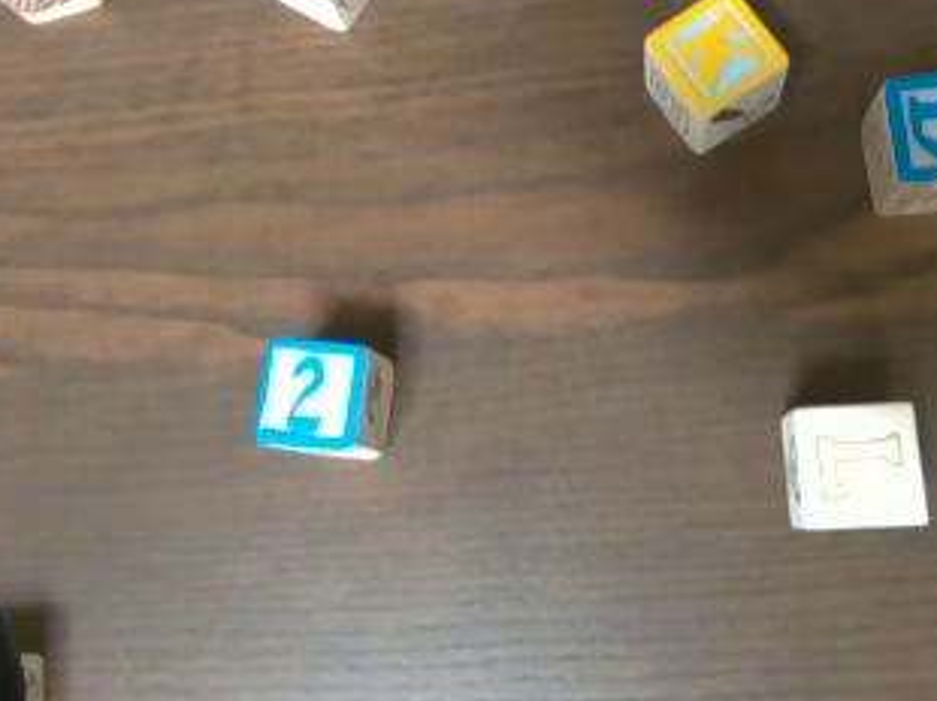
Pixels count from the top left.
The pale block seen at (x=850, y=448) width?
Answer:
Roughly 0.032 m.
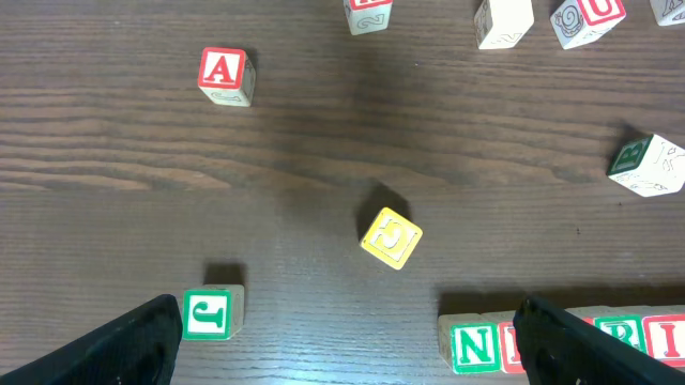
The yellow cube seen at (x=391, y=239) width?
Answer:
Roughly 0.030 m.
